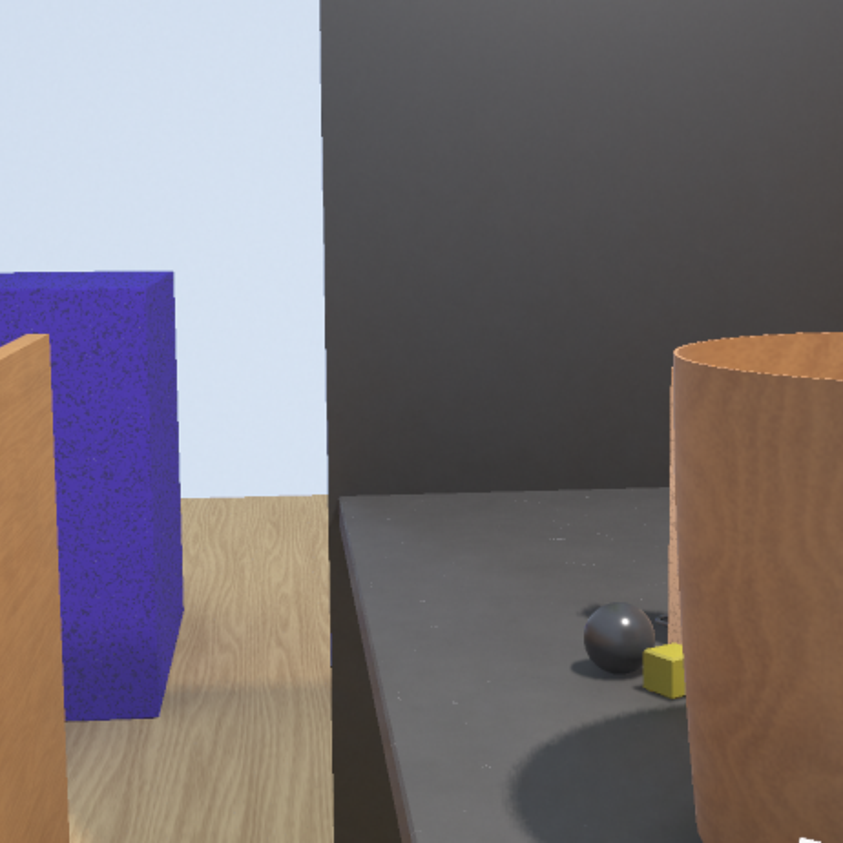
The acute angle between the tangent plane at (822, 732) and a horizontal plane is 86°.
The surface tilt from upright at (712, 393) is 1°.
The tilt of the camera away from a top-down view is 82°.
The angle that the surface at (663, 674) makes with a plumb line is 0°.
